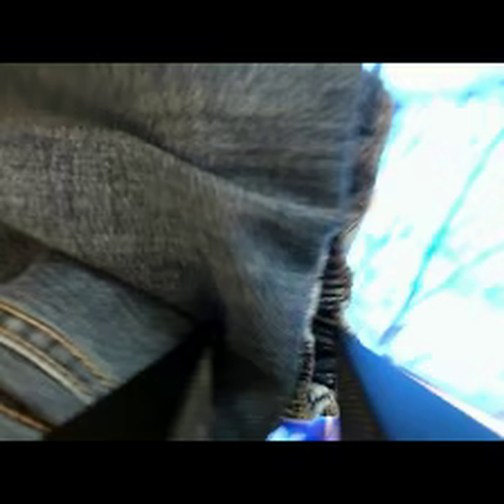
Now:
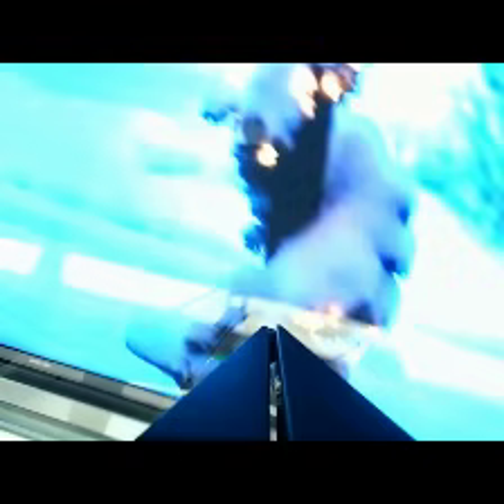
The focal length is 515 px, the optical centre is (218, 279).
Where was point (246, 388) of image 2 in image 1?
on the gripper
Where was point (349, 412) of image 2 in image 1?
on the gripper
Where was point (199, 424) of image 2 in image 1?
on the gripper
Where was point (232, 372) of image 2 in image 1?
on the gripper
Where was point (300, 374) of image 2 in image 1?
on the gripper
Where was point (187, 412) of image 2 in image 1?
on the gripper
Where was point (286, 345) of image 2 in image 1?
on the gripper
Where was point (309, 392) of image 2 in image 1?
on the gripper
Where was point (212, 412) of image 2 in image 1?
on the gripper
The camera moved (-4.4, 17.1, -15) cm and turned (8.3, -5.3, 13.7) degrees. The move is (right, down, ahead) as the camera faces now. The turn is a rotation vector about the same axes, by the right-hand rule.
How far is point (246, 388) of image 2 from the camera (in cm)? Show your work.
Same point in image 1: it moves with the camera, so can't triangulate
Depth by eye ≈ 11.9 cm
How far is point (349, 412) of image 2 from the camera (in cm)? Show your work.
Same point in image 1: it moves with the camera, so can't triangulate
Depth by eye ≈ 10.7 cm
